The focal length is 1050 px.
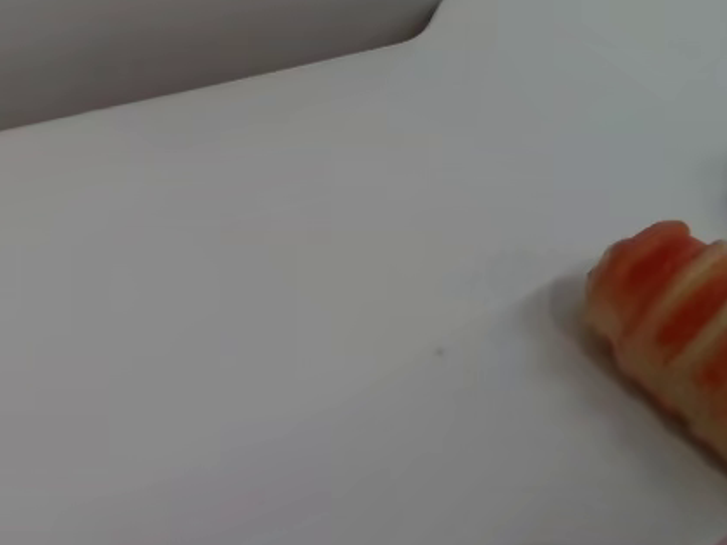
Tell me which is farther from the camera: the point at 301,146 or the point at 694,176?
the point at 694,176

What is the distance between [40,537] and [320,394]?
0.303 ft

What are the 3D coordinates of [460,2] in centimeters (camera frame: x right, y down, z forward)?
(4.4, -12.2, 49.3)

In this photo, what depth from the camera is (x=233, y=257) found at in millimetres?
337

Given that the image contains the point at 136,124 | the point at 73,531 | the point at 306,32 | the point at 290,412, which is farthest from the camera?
the point at 306,32

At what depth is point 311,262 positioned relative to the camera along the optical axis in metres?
0.347

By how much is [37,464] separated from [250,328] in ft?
0.261

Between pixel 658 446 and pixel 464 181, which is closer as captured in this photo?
pixel 658 446

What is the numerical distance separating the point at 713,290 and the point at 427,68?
16.4 cm

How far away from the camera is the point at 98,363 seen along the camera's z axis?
292 mm

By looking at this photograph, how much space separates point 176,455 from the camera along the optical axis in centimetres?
28.0

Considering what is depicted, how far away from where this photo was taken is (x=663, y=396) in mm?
344

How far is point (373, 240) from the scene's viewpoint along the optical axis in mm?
365

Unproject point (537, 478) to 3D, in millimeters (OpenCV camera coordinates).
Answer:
(52, 62, 316)

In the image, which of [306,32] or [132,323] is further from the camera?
[306,32]

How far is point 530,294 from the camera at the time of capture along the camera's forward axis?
372mm

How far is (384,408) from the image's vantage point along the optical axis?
1.032ft

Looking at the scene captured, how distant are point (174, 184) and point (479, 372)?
4.64 inches

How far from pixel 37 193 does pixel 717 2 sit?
1.312 ft

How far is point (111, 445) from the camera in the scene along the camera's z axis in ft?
0.903

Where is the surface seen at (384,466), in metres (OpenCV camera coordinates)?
(0.006, 0.055, 0.300)

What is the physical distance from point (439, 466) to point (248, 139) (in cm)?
14.2

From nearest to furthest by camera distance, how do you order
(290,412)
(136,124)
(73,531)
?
(73,531) < (290,412) < (136,124)
